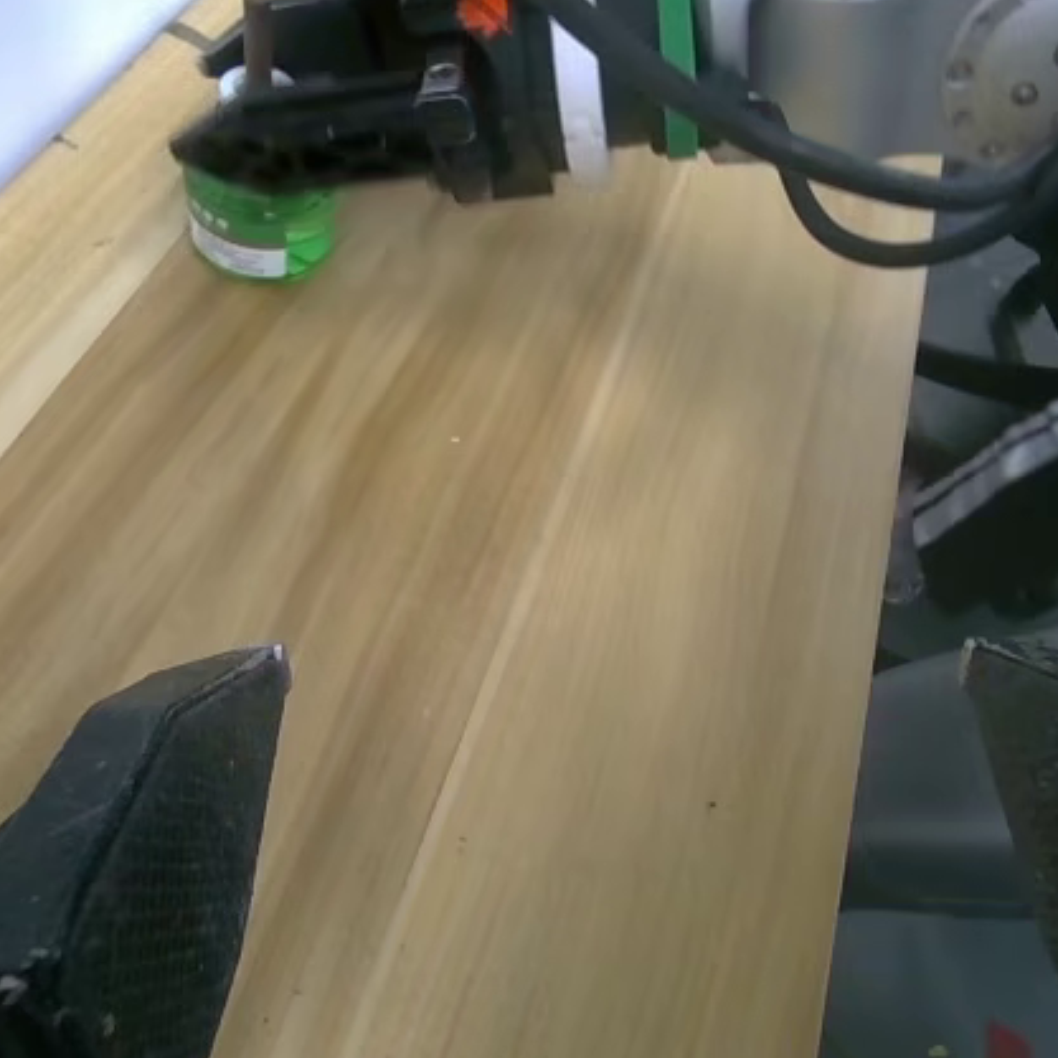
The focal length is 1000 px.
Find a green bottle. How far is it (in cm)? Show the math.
Position in the image: (257, 224)
Edge pixels: (188, 218), (333, 243)
Apparent size = √((333 - 188)² + (243 - 218)²) = 147 px
Actual size ≈ 4.1 cm
Depth = focal length · actual size / apparent size = 1000 · 4.1 / 147 = 27.9 cm
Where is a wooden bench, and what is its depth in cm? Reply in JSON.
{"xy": [498, 622], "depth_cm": 26.8}
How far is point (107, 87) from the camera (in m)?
0.336
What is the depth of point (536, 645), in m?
0.268
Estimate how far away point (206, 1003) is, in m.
0.077
